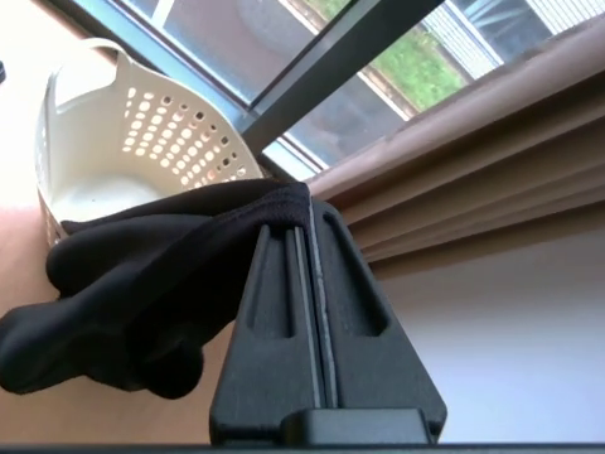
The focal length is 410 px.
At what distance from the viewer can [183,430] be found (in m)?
1.06

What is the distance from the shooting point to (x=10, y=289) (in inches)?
36.55

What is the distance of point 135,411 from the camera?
102.2 cm

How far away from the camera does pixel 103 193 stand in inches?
39.41

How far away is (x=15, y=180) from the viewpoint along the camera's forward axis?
1.00 metres

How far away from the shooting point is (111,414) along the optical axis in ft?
3.24

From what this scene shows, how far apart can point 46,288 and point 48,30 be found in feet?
2.62

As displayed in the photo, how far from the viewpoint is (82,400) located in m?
0.96

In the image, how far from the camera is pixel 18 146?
3.380 ft

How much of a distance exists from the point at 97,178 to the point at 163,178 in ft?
0.53

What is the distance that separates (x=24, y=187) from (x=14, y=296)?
28.8cm

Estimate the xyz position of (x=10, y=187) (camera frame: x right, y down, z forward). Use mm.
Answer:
(-755, -103, 990)

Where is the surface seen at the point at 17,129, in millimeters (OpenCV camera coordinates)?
(-777, -267, 1042)

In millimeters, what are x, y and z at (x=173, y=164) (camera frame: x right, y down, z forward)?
(-321, -155, 992)

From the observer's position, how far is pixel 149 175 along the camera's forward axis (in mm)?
1029

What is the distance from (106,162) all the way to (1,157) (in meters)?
0.30
